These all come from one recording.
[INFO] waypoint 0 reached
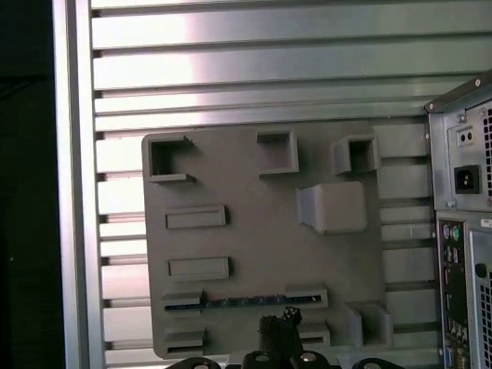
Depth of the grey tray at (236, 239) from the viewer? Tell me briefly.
Its depth is about 341 millimetres.
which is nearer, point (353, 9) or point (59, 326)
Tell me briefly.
Point (353, 9).
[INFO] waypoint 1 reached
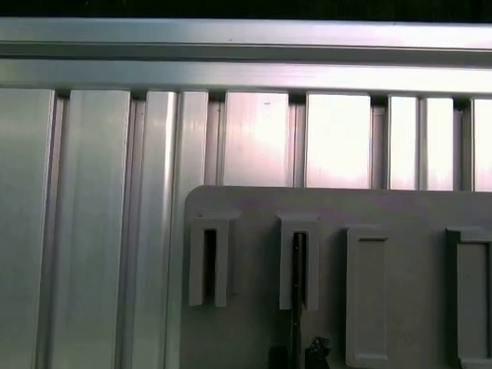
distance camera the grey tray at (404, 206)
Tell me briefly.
Around 167 millimetres.
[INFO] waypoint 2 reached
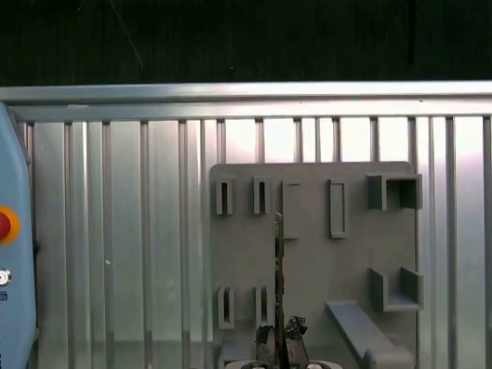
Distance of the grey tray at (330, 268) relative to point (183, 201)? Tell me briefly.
roughly 164 millimetres
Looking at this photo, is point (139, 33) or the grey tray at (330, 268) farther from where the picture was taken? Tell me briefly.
Point (139, 33) is farther.
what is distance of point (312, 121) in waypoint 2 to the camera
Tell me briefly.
It's roughly 380 millimetres from the lens.
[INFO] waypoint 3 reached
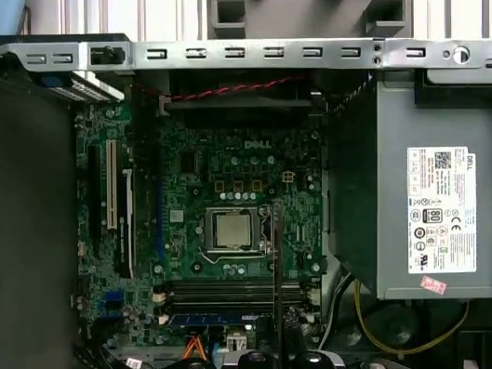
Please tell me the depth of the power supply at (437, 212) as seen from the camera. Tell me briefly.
Somewhere near 222 millimetres.
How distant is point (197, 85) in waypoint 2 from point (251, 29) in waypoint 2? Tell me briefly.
About 865 millimetres apart.
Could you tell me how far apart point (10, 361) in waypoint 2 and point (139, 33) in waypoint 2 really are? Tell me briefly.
Looks like 1041 millimetres.
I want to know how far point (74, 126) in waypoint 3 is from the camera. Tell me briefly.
It's roughly 367 millimetres from the lens.
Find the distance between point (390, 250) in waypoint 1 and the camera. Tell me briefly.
Looks like 166 millimetres.
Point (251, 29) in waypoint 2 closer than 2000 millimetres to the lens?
Yep.
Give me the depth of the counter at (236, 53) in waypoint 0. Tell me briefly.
356 millimetres or so.
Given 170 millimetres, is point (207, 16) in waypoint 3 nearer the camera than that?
Nope.
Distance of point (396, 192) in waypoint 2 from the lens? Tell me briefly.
371 millimetres.
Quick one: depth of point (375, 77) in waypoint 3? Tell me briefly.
223 millimetres or so.
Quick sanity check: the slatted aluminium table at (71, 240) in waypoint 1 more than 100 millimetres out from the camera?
Yep.
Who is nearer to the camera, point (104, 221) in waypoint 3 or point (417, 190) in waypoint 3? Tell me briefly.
point (417, 190) in waypoint 3
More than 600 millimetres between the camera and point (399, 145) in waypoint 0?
Nope.
